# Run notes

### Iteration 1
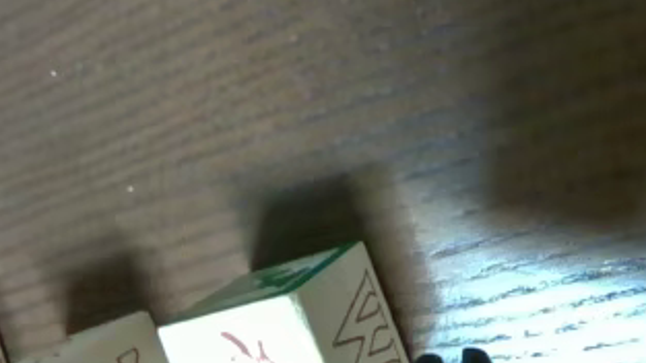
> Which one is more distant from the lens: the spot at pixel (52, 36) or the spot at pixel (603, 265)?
The spot at pixel (52, 36)
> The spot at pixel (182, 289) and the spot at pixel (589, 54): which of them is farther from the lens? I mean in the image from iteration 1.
The spot at pixel (182, 289)

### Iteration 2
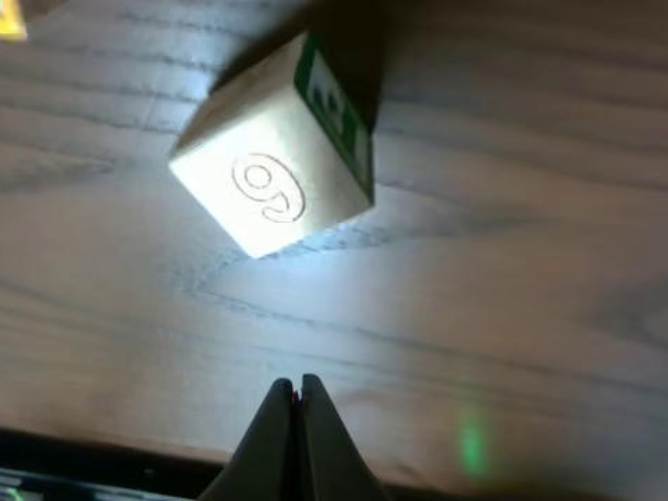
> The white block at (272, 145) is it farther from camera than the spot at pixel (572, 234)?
No
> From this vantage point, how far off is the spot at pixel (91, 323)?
6.6 in
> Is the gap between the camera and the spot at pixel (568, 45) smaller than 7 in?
Yes
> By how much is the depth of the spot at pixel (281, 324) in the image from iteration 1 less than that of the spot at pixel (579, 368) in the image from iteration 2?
2.2 in
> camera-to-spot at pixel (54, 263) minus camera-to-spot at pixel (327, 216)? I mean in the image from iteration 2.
2.2 in
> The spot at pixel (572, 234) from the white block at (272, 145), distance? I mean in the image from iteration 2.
3.5 in
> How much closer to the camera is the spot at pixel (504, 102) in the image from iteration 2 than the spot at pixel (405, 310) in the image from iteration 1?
1.2 in
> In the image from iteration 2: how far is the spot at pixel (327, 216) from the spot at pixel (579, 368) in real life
4.9 in
